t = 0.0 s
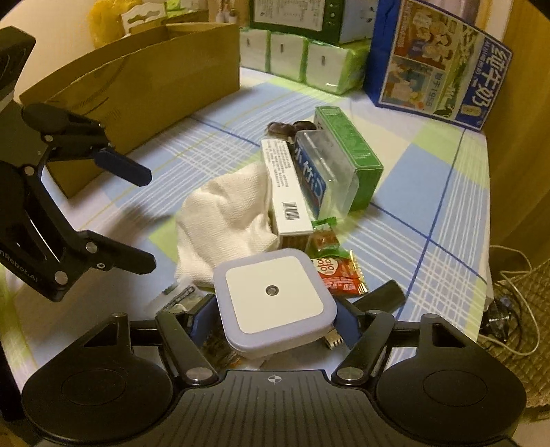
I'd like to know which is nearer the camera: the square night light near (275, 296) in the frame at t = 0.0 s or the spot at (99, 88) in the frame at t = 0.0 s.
the square night light near (275, 296) in the frame at t = 0.0 s
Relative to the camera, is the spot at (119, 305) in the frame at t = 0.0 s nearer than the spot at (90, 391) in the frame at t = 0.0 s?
nope
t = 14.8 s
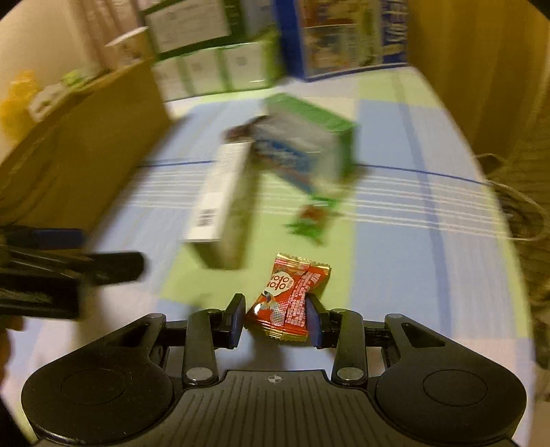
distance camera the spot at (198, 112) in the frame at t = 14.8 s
15.8 in
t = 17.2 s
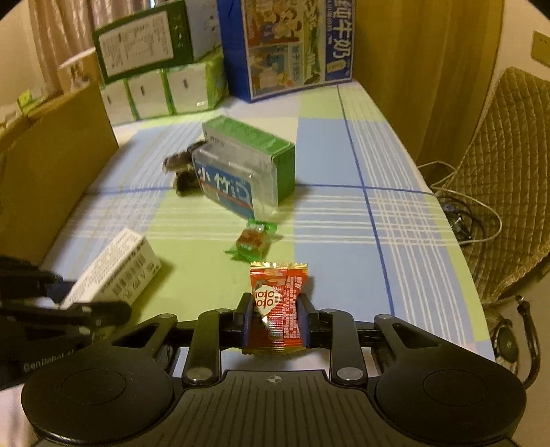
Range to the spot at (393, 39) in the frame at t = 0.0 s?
11.3 in
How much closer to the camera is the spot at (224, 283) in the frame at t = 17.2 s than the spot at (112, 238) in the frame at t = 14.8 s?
2.0 in
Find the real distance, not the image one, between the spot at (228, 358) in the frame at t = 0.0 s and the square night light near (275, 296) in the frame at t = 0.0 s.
2.2 in
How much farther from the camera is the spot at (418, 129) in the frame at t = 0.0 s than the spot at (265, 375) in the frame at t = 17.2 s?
12.2 in
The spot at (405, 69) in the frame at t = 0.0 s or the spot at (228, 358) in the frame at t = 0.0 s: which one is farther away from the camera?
the spot at (405, 69) in the frame at t = 0.0 s
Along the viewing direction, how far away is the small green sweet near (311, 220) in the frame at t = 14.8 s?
8.2 in
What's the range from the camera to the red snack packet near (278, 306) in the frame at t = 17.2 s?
5.5 in
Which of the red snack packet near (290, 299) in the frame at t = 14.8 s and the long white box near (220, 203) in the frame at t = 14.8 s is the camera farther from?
the long white box
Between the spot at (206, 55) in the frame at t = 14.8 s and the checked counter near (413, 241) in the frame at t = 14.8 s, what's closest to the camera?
the checked counter near (413, 241) in the frame at t = 14.8 s
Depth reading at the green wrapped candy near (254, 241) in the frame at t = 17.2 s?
8.2 in
